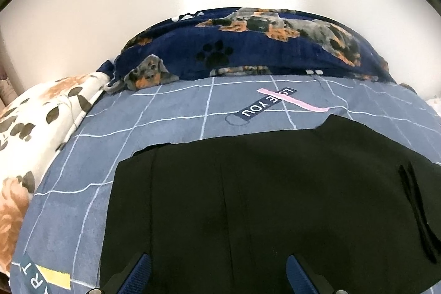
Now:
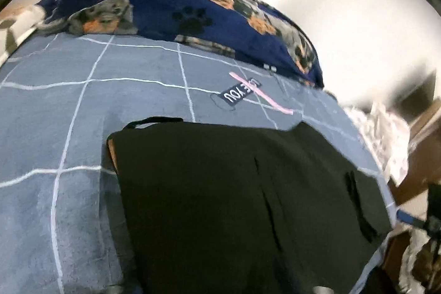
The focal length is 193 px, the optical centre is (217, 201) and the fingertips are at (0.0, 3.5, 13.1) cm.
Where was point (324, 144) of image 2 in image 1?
[363, 136]
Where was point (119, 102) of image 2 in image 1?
[147, 140]
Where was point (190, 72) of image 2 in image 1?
[216, 100]
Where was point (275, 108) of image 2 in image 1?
[305, 110]
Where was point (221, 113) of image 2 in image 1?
[230, 129]
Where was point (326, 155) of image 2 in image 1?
[365, 148]
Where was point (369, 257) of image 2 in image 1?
[432, 281]
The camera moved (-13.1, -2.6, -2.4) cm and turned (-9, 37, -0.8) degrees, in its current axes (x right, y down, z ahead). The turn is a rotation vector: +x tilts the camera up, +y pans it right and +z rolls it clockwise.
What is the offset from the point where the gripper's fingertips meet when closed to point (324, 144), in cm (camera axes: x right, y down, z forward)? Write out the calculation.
In image 1: (363, 136)
Lens distortion: too large to triangulate
Depth ≈ 27.7 cm
Right of the camera ≈ 17.8 cm
Down from the camera ≈ -9.6 cm
From the fingertips = (right, down, depth) − fingertips = (17.8, -9.6, 27.7) − (0.0, 3.5, 13.1) = (17.8, -13.1, 14.6) cm
Is that point where the fingertips would close? no
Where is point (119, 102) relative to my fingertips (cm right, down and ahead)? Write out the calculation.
In image 1: (147, 140)
Lens distortion: significant, but it mostly cancels in the depth
With the camera's turn undone = (147, 140) rotated by (9, -37, 0.8) degrees = (-102, 36)
Disparity in x = -102 − 119 = -221 px
Pixels from centre = -102 − 217 = -319 px
Depth = (focal length × move right − pixels from centre × move ahead) / disparity = (193 × (-13.1) − (-319) × (-2.4)) / (-221) = (-2528.3 − 765.6) / (-221) = -3293.9 / (-221) = 14.9 cm
Right of the camera ≈ -9.4 cm
Down from the camera ≈ -9.4 cm
From the fingertips = (right, down, depth) − fingertips = (-9.4, -9.4, 14.9) − (0.0, 3.5, 13.1) = (-9.4, -12.9, 1.8) cm
Is that point where the fingertips would close? no
